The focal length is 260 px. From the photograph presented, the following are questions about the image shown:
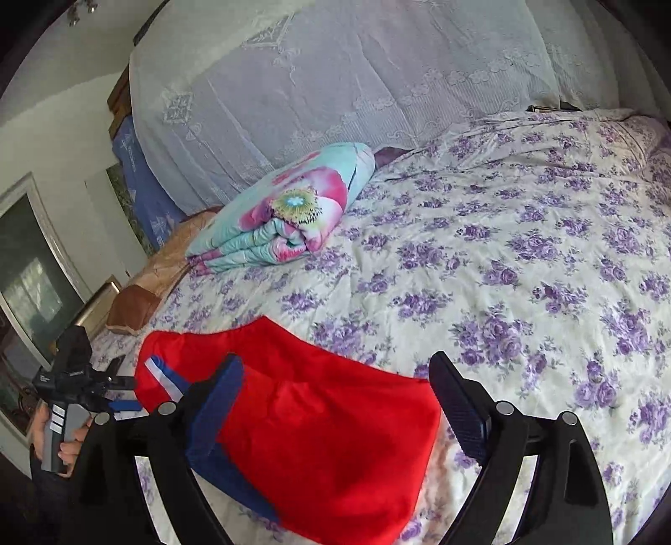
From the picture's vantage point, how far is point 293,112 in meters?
0.645

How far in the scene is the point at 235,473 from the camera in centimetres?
16.8

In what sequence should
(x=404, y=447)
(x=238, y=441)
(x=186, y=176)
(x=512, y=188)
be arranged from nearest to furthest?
(x=404, y=447) < (x=238, y=441) < (x=512, y=188) < (x=186, y=176)

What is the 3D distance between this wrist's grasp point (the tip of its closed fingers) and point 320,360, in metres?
0.122

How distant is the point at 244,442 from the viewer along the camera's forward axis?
0.195 metres

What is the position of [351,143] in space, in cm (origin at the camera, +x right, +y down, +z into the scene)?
(4.1, -40.1, 64.8)

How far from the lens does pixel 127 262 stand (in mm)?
1262

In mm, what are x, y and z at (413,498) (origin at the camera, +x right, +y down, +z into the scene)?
(51, 141, 122)

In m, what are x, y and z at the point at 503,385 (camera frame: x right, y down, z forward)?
(0.132, 0.080, 0.163)

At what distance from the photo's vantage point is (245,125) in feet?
2.295

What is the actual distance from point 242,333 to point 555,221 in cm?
47.7

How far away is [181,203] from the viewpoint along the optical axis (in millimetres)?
979

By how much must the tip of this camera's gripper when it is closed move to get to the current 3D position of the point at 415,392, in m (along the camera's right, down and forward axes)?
(0.060, 0.047, 0.054)

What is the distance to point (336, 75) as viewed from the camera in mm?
542

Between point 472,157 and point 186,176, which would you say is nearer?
point 472,157

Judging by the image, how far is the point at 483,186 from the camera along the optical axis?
42.9cm

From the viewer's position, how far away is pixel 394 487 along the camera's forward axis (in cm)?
13.3

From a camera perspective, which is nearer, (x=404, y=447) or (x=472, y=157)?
(x=404, y=447)

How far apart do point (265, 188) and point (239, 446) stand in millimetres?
585

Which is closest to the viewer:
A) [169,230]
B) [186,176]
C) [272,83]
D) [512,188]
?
[512,188]

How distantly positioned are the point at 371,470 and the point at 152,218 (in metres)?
1.594

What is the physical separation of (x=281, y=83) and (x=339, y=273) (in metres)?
0.639

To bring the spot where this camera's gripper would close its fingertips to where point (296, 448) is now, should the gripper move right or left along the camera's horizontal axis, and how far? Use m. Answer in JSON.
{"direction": "left", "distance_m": 0.035}

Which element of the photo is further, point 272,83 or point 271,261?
point 272,83

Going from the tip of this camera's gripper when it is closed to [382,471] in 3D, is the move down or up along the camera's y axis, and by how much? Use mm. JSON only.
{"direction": "down", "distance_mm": 94}

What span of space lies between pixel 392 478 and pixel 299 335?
0.659 feet

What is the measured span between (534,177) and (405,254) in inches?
13.18
